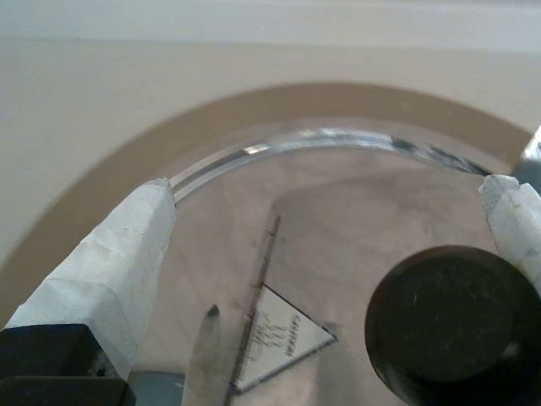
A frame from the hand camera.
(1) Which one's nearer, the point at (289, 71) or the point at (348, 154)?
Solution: Depth-wise, of the point at (289, 71) and the point at (348, 154), the nearer is the point at (348, 154).
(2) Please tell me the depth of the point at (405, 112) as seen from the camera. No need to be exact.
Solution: Measured from the camera, the point at (405, 112) is 22 centimetres away.
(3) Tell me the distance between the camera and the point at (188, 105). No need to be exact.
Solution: The point at (188, 105) appears at a camera distance of 23 centimetres.
